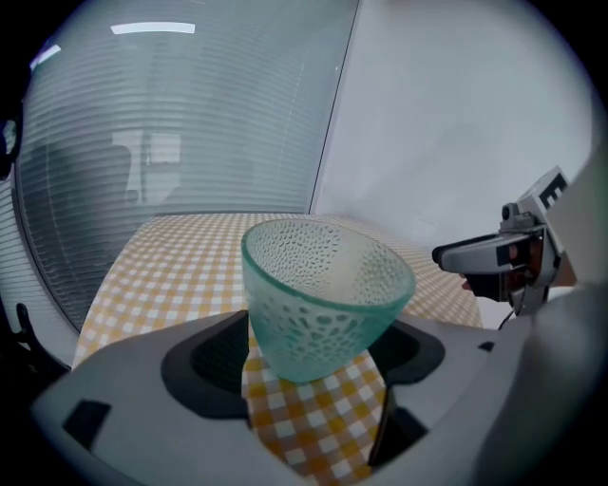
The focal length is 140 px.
Point (206, 132) farther than the green cup located at (323, 289) by?
Options: 12.3 cm | 18.0 cm | 8.4 cm
=> 18.0 cm
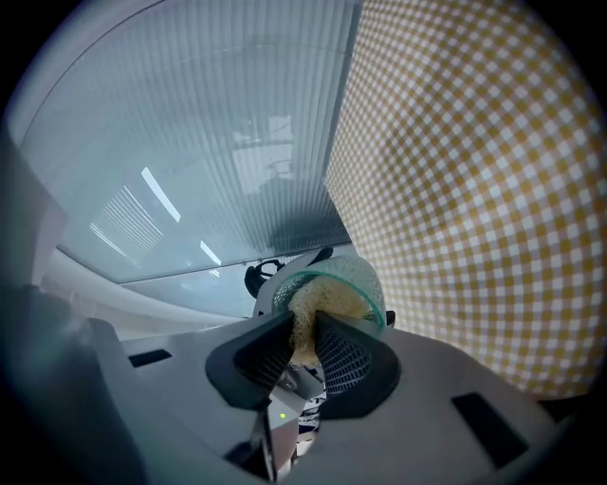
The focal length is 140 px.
Point (219, 299) farther than point (337, 212) by?
Options: 166.9 cm | 36.3 cm | 77.8 cm
=> 77.8 cm
